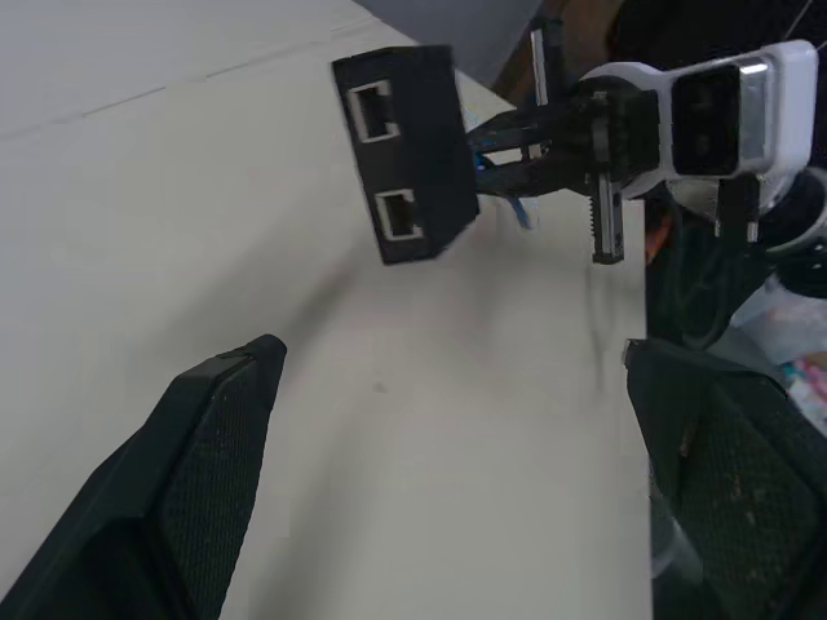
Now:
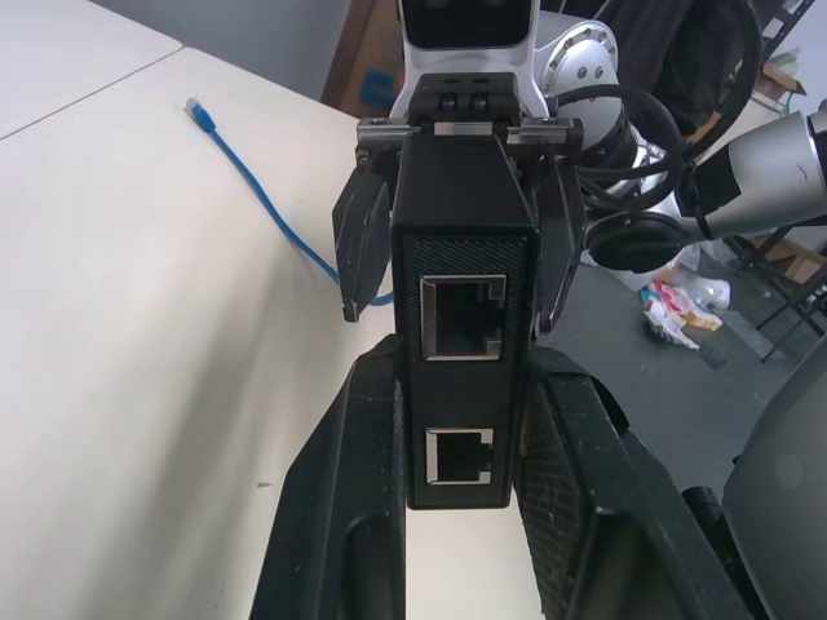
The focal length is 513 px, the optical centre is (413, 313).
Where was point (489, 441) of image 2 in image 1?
moved
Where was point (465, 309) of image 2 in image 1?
moved
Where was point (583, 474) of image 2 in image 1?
on the gripper
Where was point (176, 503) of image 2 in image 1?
[367, 436]
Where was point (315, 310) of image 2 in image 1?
[497, 304]
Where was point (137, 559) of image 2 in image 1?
[333, 472]
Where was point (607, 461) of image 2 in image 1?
on the gripper
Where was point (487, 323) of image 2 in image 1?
moved
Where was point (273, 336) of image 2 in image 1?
[459, 317]
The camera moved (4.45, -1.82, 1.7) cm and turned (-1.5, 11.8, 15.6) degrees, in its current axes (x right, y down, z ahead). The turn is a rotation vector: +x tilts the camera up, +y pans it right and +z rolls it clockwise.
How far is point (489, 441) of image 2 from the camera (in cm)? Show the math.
In image 1: it moved, so can't triangulate
Depth by eye ≈ 8.8 cm
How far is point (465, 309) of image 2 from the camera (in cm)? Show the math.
In image 1: it moved, so can't triangulate
Depth by eye ≈ 8.0 cm
